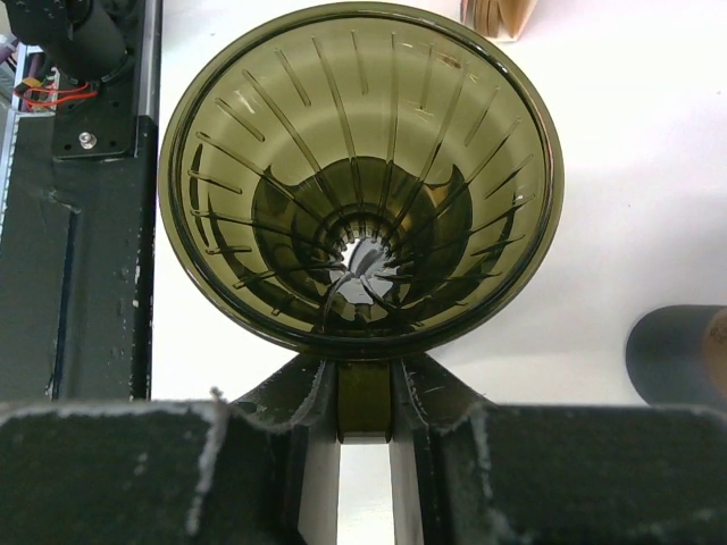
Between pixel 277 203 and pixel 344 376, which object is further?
pixel 277 203

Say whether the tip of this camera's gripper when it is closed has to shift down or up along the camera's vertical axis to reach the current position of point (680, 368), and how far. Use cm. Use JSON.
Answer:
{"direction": "down", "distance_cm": 4.6}

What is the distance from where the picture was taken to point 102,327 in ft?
1.164

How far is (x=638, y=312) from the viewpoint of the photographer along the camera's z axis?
36.1cm

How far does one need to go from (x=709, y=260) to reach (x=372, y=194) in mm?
350

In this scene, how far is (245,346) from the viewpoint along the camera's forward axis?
1.165 feet

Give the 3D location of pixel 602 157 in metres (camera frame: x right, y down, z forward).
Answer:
(0.211, -0.107, 0.398)

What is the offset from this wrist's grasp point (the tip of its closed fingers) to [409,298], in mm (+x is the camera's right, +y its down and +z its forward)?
(15, -9, 1)

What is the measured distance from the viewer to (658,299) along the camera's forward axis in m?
0.364

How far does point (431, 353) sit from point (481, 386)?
4.6 cm

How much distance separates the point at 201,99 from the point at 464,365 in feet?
0.932

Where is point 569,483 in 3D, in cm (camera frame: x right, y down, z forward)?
(1.4, 1.5, 3.1)

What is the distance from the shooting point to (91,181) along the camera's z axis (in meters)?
0.387

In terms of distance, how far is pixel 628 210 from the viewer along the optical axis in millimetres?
385

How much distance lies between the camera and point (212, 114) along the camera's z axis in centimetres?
12.8

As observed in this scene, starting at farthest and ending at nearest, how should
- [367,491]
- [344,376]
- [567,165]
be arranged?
[567,165]
[367,491]
[344,376]

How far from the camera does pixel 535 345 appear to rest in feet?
1.162

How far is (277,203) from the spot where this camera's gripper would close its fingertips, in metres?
0.053

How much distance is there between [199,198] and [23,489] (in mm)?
102

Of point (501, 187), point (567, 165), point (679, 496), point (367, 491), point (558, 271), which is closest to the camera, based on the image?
point (679, 496)

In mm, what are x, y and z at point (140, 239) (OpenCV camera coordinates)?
(-194, -31, 375)

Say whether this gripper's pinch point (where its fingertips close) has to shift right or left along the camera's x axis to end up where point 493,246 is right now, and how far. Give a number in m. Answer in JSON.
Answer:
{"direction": "right", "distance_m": 0.037}

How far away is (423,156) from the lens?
157mm

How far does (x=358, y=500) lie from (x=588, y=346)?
0.215 meters

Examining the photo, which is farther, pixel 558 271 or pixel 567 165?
pixel 567 165

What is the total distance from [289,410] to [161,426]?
1.65 inches

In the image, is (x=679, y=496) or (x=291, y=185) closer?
(x=679, y=496)
